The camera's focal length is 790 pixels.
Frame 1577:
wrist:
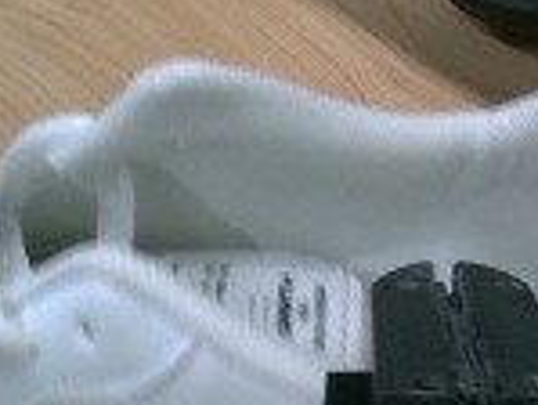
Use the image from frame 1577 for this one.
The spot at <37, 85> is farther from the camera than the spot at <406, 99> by 86 millimeters.
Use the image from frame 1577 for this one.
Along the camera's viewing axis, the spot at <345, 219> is 171 millimeters out.
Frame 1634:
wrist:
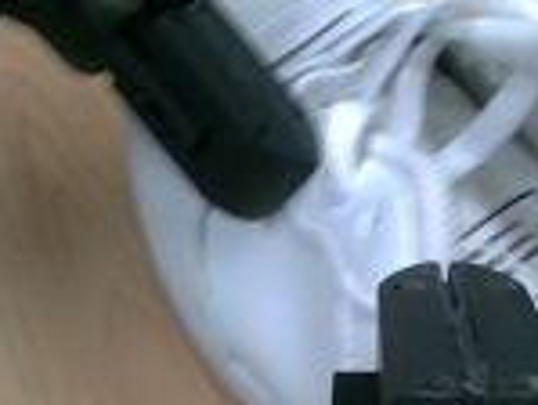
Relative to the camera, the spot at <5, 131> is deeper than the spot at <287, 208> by 173 millimeters.
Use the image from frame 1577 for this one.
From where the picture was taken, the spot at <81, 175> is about 172 millimeters away.
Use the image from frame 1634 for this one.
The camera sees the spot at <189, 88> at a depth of 155 millimeters.
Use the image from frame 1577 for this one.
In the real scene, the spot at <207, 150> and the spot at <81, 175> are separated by 28 millimeters, point to point.
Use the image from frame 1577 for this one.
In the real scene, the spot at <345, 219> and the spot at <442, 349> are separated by 88 millimeters, point to point.
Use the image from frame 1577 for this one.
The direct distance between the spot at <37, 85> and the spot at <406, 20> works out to 168 millimeters.
